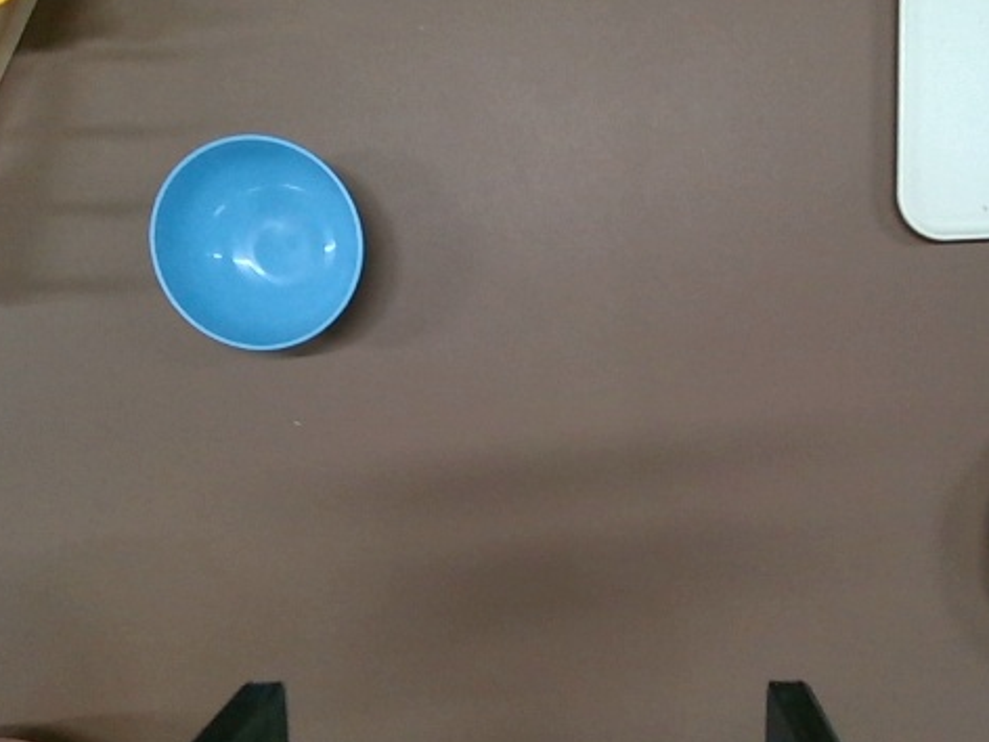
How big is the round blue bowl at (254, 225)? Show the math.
Real span ~ 13.6 cm
Edge pixels: (257, 135), (257, 348)
Span in pixels = 348 - 135 = 213 px
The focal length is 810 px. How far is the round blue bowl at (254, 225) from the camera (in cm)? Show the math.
Distance from the camera = focal length * real span / span in pixels = 810 * 13.6 / 213 = 51.7 cm
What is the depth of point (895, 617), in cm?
61.0
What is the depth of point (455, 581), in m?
0.599
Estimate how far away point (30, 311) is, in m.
0.567
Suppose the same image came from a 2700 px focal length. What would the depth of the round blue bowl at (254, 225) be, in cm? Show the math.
Distance from the camera = focal length * real span / span in pixels = 2700 * 13.6 / 213 = 172.4 cm
